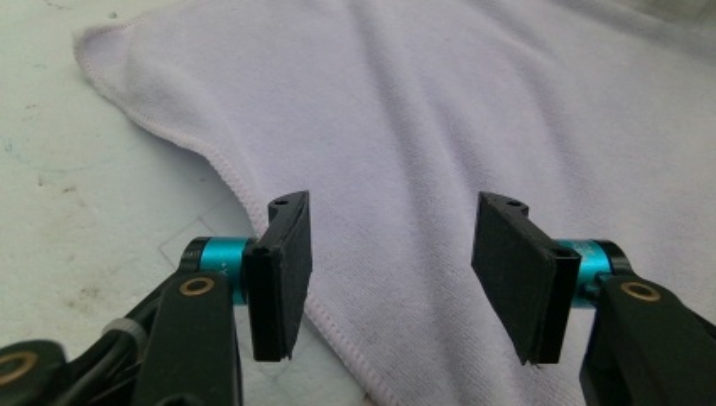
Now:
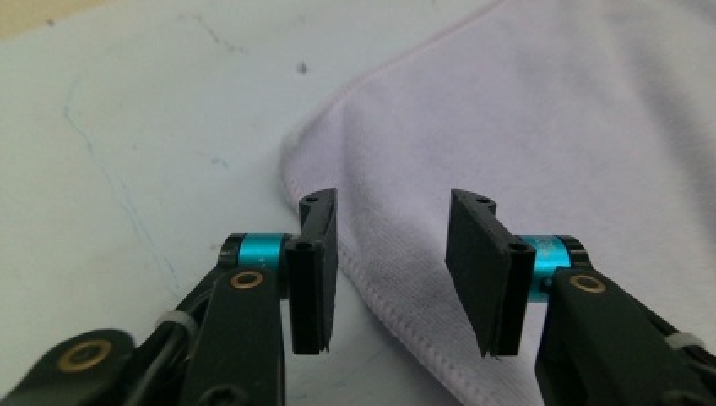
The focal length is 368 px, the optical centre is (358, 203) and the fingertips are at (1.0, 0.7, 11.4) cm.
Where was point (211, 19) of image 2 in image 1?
out of view
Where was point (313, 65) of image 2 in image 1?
[123, 13]
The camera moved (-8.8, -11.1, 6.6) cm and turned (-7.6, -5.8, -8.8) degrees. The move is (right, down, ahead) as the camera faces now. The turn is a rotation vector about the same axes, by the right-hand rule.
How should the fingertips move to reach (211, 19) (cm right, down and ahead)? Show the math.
Match in image 1: out of view, so can't triangulate
Estimated depth ≈ 17.9 cm
Right of the camera = (x - centre x) * depth / focal length = (211 - 358) * 17.9 / 368 = -7.2 cm
Down from the camera = (y - centre y) * depth / focal length = (19 - 203) * 17.9 / 368 = -8.9 cm
Offset = (right, down, depth) - fingertips = (-7.2, -8.9, 17.9) - (1.0, 0.7, 11.4) = (-8.2, -9.6, 6.5) cm
If I closed now, would that point be between the fingertips? no
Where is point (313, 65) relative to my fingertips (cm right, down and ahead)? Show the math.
Match in image 1: (123, 13)
Lens distortion: small
Without the rotation = (123, 13) rotated by (7.6, 5.8, 8.8) degrees = (191, -74)
Parallax in y = -74 - 65 = -139 px
Pixels from centre = -74 - 203 = -277 px
Depth = (focal length * move down - pixels from centre * move ahead) / parallax = (368 * (-11.1) - (-277) * 6.6) / (-139) = (-4084.8 - (-1828.2)) / (-139) = -2256.6 / (-139) = 16.2 cm
Right of the camera = (x - centre x) * depth / focal length = (313 - 358) * 16.2 / 368 = -2.0 cm
Down from the camera = (y - centre y) * depth / focal length = (65 - 203) * 16.2 / 368 = -6.1 cm
Offset = (right, down, depth) - fingertips = (-2.0, -6.1, 16.2) - (1.0, 0.7, 11.4) = (-3.0, -6.8, 4.8) cm
If I closed now, would that point be between the fingertips? no
